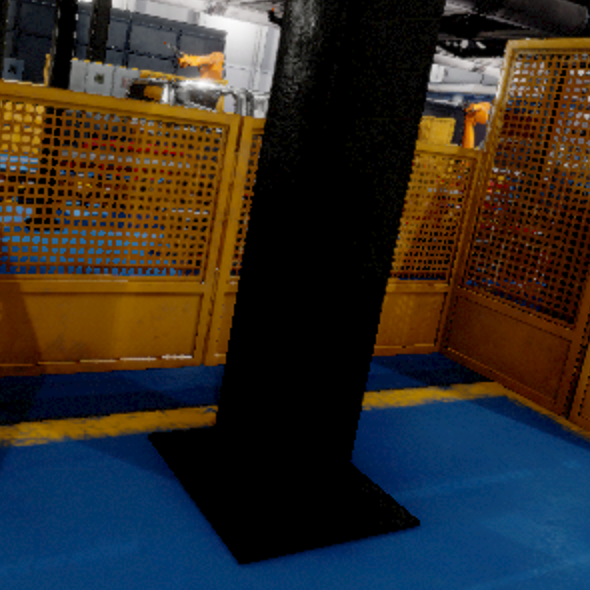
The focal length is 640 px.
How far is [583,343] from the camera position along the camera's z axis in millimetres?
4239

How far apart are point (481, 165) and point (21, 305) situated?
3.25 meters

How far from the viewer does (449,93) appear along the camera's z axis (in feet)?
100

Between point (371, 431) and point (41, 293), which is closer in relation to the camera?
point (41, 293)

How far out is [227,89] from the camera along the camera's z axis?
8529 mm

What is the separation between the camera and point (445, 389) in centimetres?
438

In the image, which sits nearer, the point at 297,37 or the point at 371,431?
the point at 297,37

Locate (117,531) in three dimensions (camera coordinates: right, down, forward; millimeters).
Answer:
(-652, 828, 2319)

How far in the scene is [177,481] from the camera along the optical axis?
2702 mm

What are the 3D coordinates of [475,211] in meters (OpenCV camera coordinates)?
(1.21, -0.63, 4.76)

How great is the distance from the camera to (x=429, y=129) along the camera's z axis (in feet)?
68.3

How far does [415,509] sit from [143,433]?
1211 millimetres

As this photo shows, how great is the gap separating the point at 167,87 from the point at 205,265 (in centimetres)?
519

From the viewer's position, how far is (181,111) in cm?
326

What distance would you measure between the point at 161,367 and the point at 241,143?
1371 millimetres

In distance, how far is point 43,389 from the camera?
3158 mm

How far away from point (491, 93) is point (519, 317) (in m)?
26.3

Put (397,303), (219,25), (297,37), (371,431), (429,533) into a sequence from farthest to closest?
(219,25) → (397,303) → (371,431) → (429,533) → (297,37)

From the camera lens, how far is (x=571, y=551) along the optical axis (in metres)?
2.94

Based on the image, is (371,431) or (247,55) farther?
(247,55)

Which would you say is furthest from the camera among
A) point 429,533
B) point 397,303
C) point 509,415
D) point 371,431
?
point 397,303

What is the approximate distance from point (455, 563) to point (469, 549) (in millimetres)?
135

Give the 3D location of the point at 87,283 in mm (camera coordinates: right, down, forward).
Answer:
(-1117, -69, 3273)
